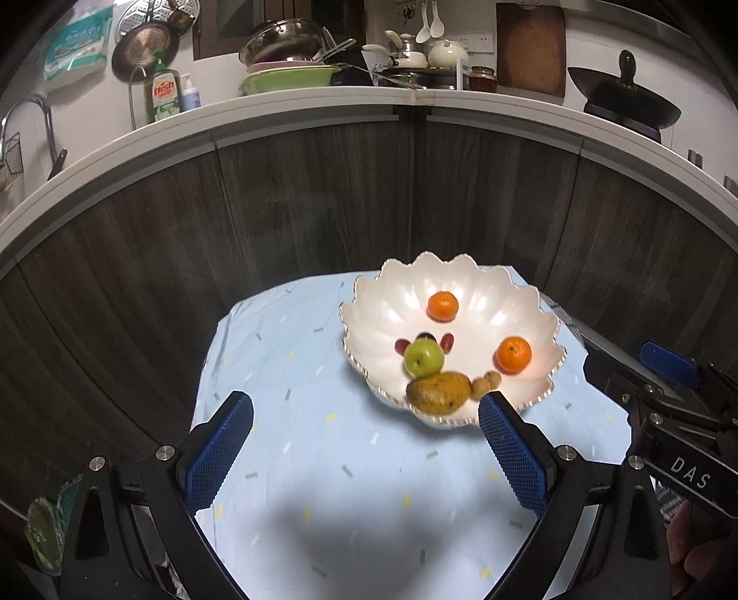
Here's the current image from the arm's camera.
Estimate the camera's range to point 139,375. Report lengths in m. It's 0.417 m away.
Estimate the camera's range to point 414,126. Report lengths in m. It's 0.550 m away.
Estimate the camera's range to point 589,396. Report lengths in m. It's 0.283 m away.
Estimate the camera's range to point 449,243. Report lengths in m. It's 0.651 m away.
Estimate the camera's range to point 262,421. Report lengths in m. It's 0.296 m away.
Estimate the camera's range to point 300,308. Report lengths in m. It's 0.444 m away.
